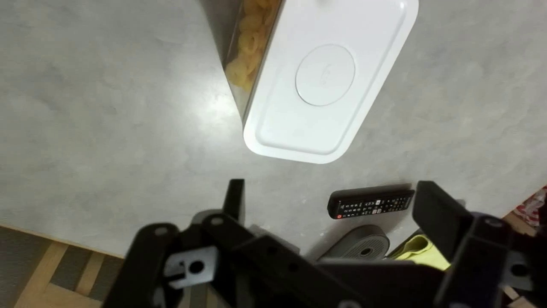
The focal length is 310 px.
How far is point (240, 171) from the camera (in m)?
0.485
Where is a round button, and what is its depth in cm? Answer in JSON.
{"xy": [325, 73], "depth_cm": 24.5}
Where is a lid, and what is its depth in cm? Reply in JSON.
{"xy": [336, 41], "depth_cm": 23.2}
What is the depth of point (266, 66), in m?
0.230
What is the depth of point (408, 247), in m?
0.743
